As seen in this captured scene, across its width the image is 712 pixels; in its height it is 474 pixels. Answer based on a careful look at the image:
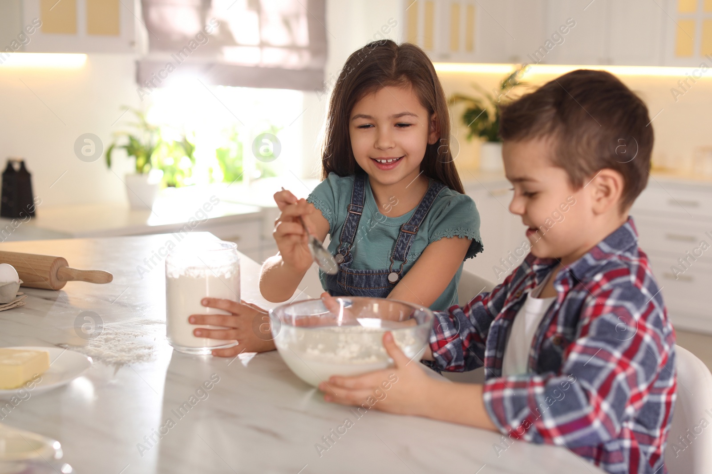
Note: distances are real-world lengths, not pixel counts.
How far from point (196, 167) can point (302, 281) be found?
2.11 m

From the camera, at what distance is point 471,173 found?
13.4 ft

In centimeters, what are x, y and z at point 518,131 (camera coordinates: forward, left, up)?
(87, -22, 14)

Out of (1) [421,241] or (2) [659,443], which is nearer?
(2) [659,443]

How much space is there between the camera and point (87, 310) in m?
1.18

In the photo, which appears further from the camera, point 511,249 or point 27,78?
point 511,249

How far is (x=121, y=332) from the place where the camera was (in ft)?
3.47

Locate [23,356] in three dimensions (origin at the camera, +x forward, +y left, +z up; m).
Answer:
(0.82, 0.43, -0.15)

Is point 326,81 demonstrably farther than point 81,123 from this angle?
Yes

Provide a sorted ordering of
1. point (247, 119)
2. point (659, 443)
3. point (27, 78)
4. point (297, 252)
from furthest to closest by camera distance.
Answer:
point (247, 119)
point (27, 78)
point (297, 252)
point (659, 443)

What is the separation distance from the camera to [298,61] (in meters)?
3.71

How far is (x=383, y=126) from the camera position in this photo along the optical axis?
4.42 ft

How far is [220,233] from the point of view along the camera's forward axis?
2.87m

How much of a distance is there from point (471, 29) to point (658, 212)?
1631 millimetres

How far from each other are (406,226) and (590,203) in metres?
0.61

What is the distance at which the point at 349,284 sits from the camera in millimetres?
1454

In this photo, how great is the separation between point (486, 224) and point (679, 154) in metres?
1.34

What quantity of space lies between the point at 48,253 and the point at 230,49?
6.81 feet

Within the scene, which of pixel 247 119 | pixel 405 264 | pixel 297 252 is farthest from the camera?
pixel 247 119

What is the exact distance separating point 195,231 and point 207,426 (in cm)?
198

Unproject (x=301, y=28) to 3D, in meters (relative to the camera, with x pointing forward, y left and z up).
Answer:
(3.71, 0.32, 1.22)

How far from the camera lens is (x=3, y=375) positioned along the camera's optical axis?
79cm

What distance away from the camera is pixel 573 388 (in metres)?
0.72
